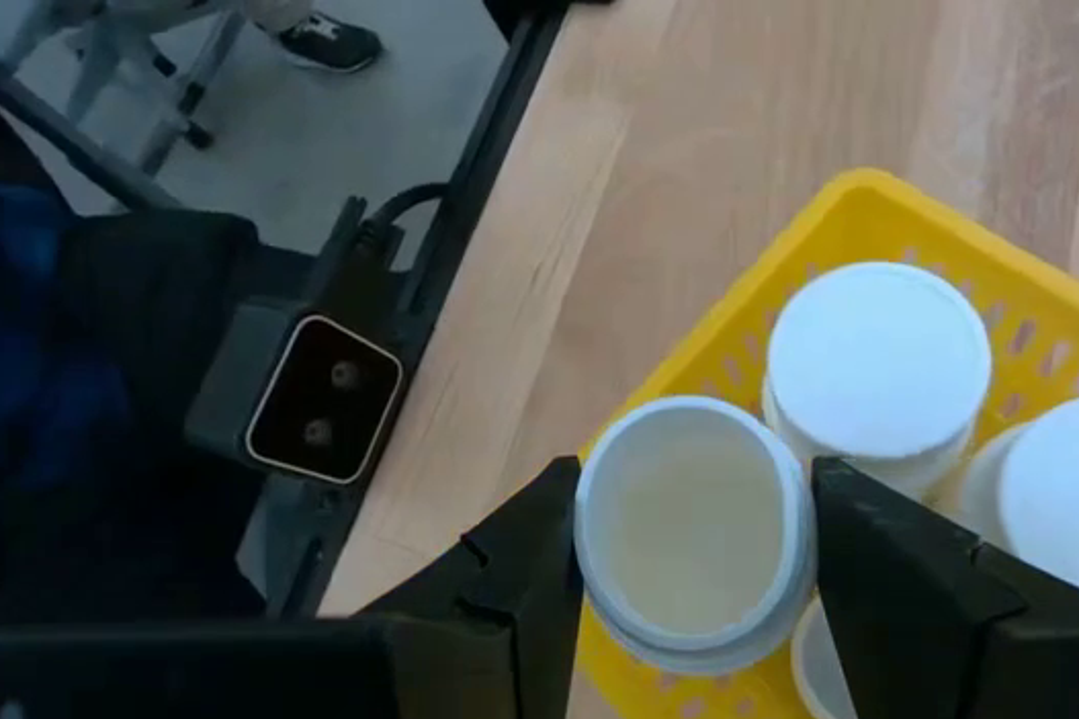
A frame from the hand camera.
[INFO] width across the white pill bottle: 32 mm
